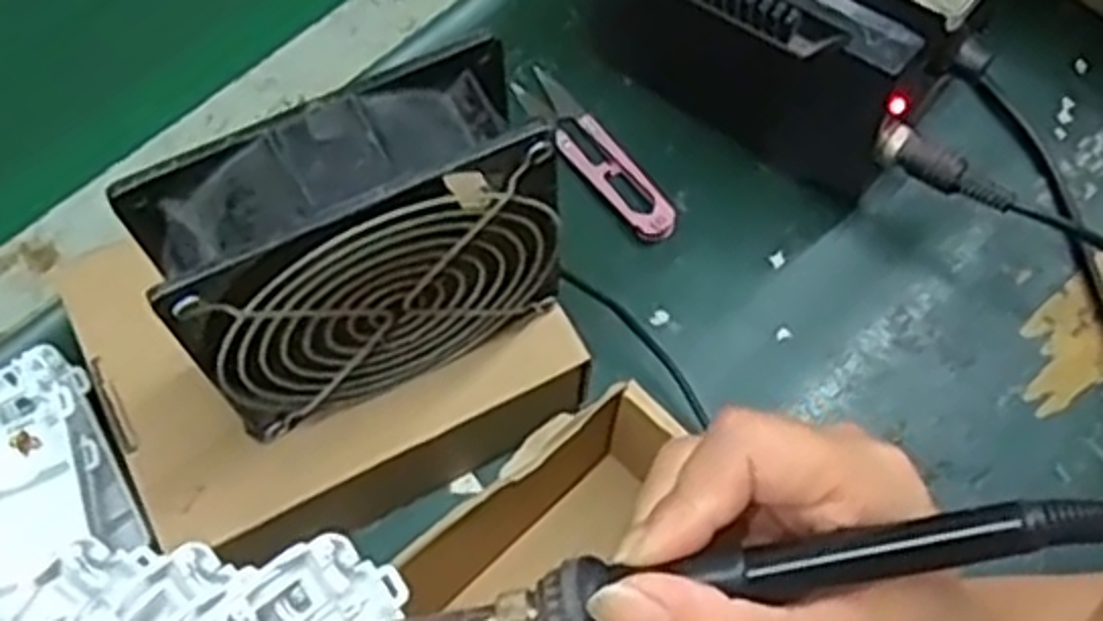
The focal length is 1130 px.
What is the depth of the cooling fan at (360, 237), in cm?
36.1
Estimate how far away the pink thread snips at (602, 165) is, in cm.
50.8
